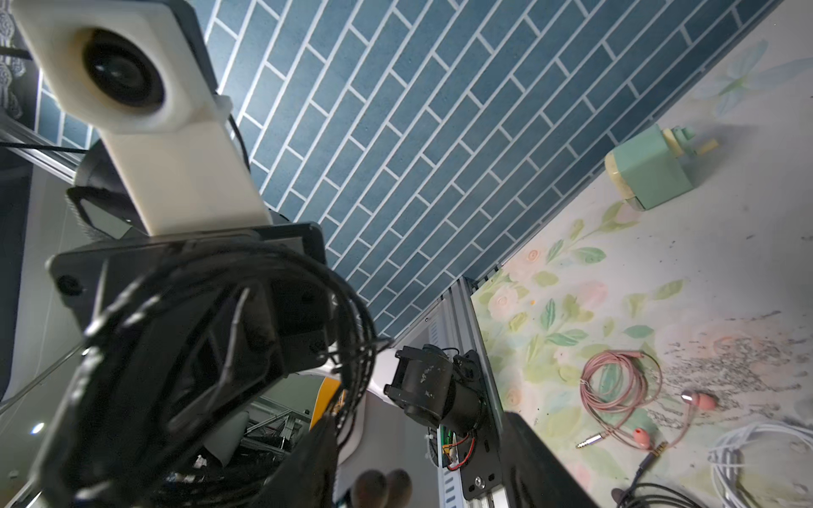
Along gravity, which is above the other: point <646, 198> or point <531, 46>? Point <531, 46>
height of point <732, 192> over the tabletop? 0.000m
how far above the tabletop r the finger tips 0.283m
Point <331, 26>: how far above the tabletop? 0.467m
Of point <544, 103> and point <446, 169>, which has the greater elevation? Point <446, 169>
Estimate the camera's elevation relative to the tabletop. 0.344m
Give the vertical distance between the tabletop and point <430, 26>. 0.350m
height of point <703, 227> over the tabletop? 0.000m
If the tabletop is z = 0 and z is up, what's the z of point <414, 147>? 0.260m
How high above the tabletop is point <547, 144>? 0.072m
